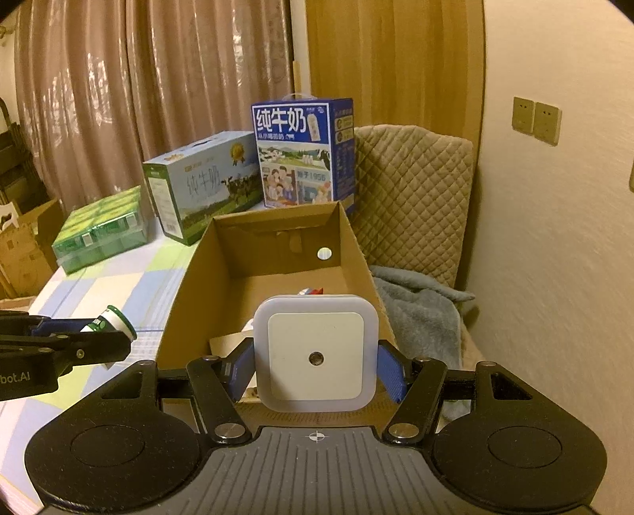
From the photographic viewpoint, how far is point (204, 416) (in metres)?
0.061

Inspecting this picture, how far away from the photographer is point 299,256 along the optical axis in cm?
51.3

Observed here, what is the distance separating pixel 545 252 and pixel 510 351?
316 millimetres

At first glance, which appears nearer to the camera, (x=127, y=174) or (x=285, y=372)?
(x=285, y=372)

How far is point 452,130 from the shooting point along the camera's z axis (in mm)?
705

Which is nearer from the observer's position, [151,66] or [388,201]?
[388,201]

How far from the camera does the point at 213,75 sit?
1.190 metres

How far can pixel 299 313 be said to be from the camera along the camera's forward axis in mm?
131

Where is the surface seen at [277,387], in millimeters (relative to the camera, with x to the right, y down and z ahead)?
(-18, 52, 129)

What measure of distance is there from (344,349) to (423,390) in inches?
2.36

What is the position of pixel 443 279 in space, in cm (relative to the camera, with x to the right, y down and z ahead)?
(40.2, 1.6, 88.3)

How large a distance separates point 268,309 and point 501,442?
10.6cm

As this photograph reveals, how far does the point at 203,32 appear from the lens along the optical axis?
3.384ft

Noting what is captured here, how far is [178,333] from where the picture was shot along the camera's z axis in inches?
11.20

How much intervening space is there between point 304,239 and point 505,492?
0.475 m

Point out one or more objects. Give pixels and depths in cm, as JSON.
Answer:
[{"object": "grey blanket", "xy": [416, 313], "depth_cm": 72.5}]

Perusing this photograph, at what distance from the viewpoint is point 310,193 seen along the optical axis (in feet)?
2.154
